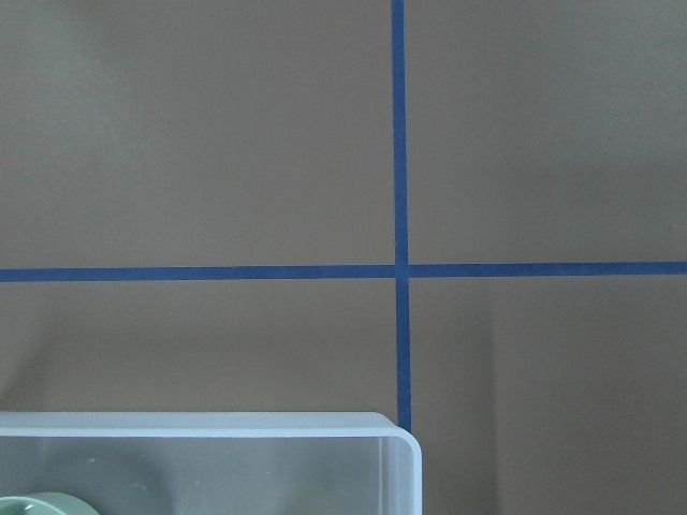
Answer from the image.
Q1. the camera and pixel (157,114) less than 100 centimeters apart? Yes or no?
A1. yes

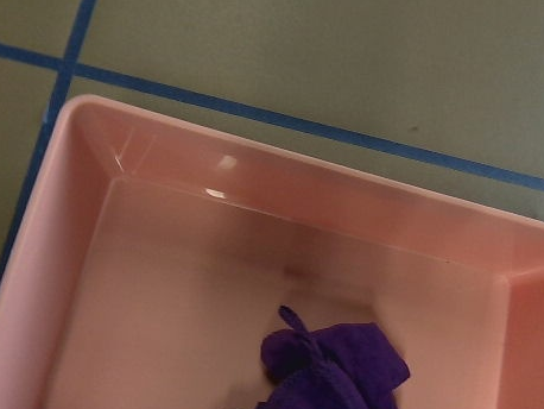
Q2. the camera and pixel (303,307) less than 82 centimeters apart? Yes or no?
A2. yes

